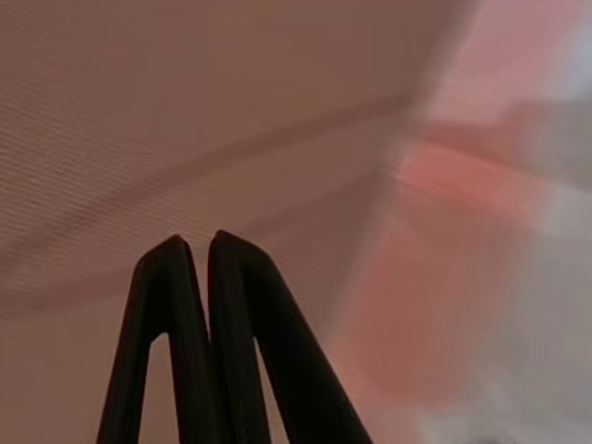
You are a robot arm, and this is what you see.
Estimate the camera's range to point 160,37. Measure in cm. Leave out the unit.
=> 21.3
Say the depth of point 421,28. Measure in cm. Leave out the unit.
=> 32.6
For this image, is point 369,48 less than 52 cm away from the camera? Yes or no?
=> yes
Estimate the distance between the camera and point 378,286. Measure in cm. Leave out the unit.
=> 35.0
How far is point 337,279 from where the picture was taken (cm)? Leave out the unit.
=> 32.2
What's the length of the vector from point 337,279 to point 160,37 (cm)? Leave out the unit.
=> 13.9
